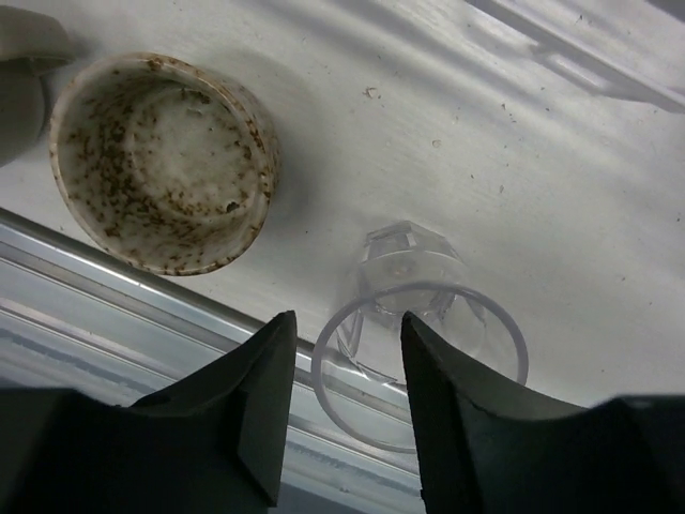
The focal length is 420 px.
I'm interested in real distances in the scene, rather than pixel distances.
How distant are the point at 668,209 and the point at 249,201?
0.559 feet

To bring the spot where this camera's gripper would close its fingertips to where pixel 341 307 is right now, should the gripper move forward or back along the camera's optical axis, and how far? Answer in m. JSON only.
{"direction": "forward", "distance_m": 0.044}

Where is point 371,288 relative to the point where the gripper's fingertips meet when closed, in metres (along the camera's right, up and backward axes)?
(0.011, 0.007, -0.041)

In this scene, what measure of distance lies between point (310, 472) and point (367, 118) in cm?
19.0

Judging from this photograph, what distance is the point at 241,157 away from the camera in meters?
0.164

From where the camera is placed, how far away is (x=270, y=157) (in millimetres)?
138

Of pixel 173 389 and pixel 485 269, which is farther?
pixel 485 269

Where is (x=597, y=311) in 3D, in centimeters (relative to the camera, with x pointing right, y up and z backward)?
(11.3, -2.2, -19.1)

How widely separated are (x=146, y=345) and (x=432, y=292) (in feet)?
0.462

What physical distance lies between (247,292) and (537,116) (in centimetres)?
14.1

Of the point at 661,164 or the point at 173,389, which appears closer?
the point at 173,389

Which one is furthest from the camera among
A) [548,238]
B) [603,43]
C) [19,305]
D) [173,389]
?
[19,305]

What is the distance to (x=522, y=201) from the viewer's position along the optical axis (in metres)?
0.171

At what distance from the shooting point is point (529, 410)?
69 millimetres

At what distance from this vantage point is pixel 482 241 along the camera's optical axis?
0.179 meters

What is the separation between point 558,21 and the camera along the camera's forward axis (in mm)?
144

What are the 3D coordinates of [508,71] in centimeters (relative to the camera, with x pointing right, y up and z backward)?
(5.7, 7.0, -15.1)

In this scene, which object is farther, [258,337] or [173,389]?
[258,337]

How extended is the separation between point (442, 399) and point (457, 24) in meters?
0.127

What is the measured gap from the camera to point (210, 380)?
0.288 ft

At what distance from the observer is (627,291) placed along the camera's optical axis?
18.6 centimetres

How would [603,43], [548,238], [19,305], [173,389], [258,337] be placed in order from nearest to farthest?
[173,389] → [258,337] → [603,43] → [548,238] → [19,305]

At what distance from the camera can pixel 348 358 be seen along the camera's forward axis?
0.207 metres

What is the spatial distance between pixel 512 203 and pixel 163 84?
139 millimetres

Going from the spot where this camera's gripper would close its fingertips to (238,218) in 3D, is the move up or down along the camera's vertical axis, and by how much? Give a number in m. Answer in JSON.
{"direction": "up", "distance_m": 0.036}

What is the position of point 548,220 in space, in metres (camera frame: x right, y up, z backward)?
(0.082, 0.018, -0.174)

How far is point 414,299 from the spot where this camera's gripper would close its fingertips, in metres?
0.051
